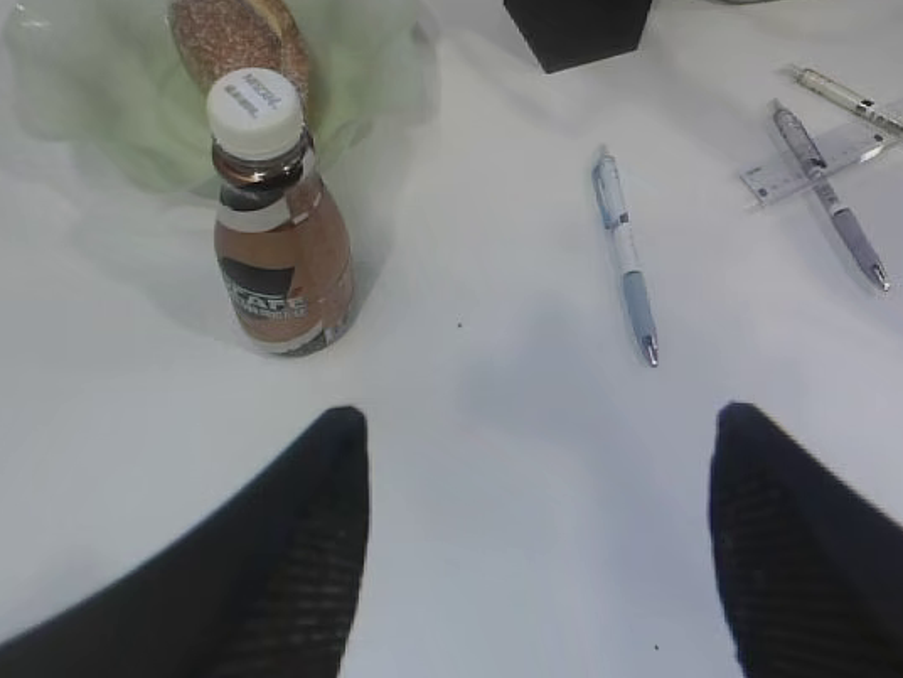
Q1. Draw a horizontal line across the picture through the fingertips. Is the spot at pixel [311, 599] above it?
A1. No.

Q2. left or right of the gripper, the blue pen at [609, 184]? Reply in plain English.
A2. Relative to my fingers, the blue pen at [609, 184] is on my right.

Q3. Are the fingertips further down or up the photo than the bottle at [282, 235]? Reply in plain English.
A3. The fingertips are further down in the photo.

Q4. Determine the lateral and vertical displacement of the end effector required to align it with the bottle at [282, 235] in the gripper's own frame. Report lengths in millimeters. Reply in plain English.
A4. To line the gripper up with the bottle at [282, 235] in its own frame, it should move 102 millimeters left and 44 millimeters down.

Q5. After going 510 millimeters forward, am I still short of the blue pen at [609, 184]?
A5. no

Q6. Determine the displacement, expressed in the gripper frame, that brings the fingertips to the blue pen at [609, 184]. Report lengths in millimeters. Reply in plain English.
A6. Using the gripper's own axes, the move from the fingertips to the blue pen at [609, 184] is 45 millimeters right, 71 millimeters down and 372 millimeters forward.

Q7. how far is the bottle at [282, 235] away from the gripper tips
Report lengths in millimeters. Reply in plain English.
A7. Measured at the fingertips, my distance to the bottle at [282, 235] is 242 millimeters.

